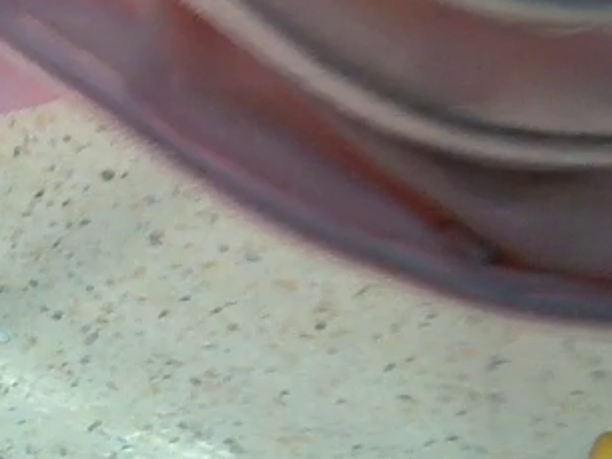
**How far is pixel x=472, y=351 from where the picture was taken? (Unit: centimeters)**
22.6 centimeters

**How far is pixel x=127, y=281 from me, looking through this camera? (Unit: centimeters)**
23.4 centimeters

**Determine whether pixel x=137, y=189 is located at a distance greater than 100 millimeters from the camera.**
yes

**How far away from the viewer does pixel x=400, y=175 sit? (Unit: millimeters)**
157 millimeters

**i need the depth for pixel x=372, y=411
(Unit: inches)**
9.1 inches

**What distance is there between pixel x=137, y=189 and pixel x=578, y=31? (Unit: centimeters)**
13.3 centimeters

